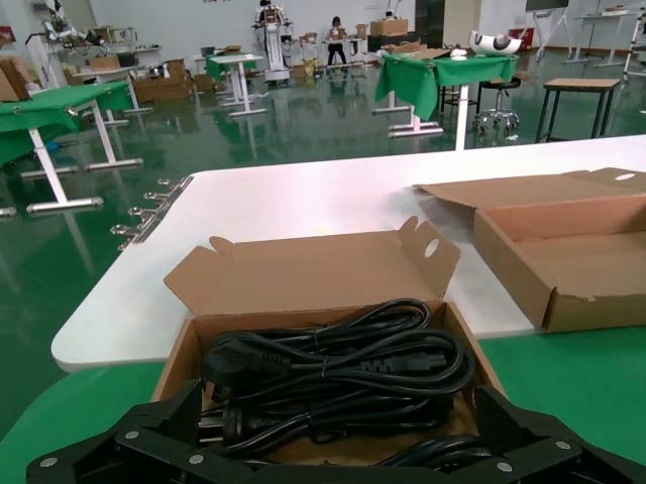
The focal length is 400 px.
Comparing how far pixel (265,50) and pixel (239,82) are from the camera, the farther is pixel (265,50).
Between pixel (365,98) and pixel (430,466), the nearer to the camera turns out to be pixel (430,466).
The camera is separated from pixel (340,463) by 0.28m.
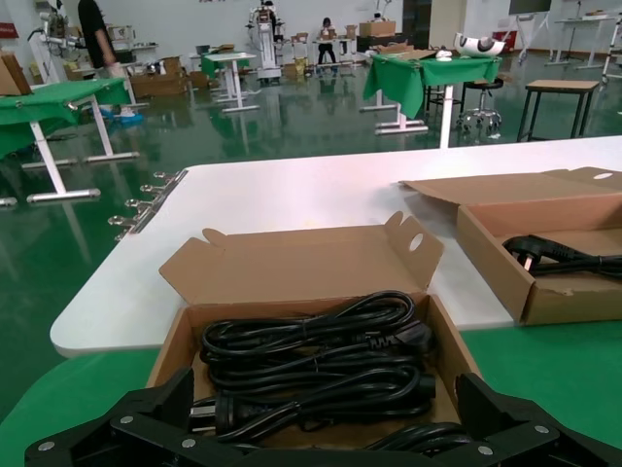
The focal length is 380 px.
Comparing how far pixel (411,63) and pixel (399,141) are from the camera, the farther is pixel (399,141).
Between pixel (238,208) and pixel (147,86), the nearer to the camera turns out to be pixel (238,208).
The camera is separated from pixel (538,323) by 0.36m.
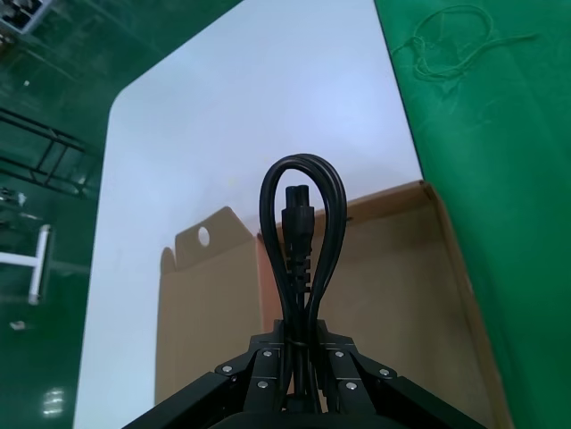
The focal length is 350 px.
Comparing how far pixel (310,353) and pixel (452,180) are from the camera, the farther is pixel (452,180).
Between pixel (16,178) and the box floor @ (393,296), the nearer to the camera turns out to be the box floor @ (393,296).
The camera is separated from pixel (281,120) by 0.42m.
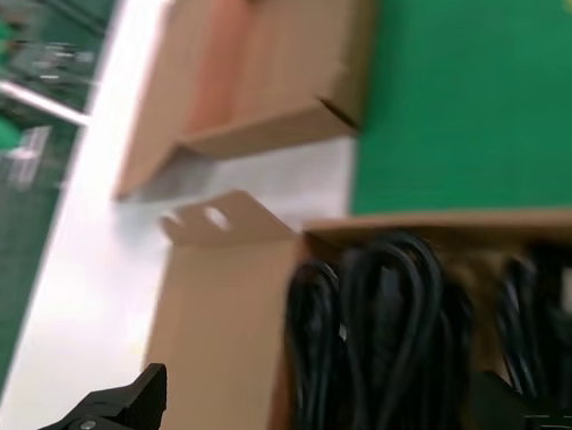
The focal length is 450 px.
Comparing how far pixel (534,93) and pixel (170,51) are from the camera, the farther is pixel (170,51).
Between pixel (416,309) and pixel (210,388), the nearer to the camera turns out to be pixel (416,309).
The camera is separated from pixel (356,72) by 0.34m.
